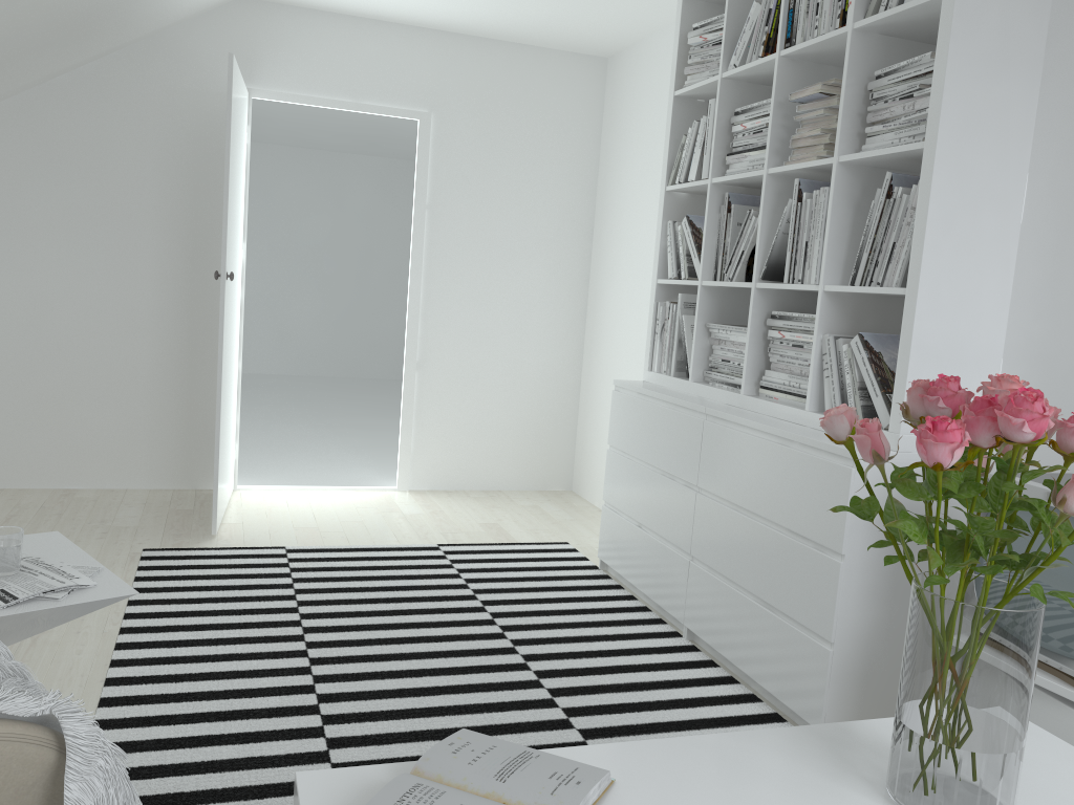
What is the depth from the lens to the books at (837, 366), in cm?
276.3
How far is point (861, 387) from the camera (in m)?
2.611
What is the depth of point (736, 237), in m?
3.462
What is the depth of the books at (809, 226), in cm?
299.3
